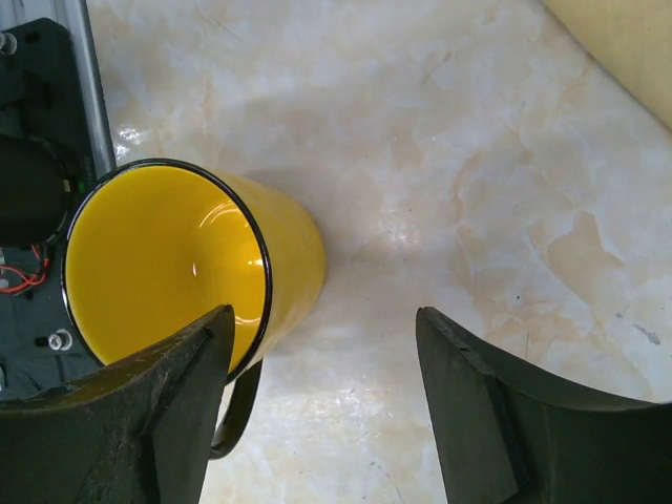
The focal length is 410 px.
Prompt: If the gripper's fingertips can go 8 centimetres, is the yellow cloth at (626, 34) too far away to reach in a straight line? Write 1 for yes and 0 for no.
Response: 1

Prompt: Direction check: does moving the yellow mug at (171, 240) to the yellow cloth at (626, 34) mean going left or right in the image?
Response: right

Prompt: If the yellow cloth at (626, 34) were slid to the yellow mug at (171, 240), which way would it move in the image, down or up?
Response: down

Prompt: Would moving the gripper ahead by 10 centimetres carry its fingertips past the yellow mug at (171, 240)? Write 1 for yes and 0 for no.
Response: 1

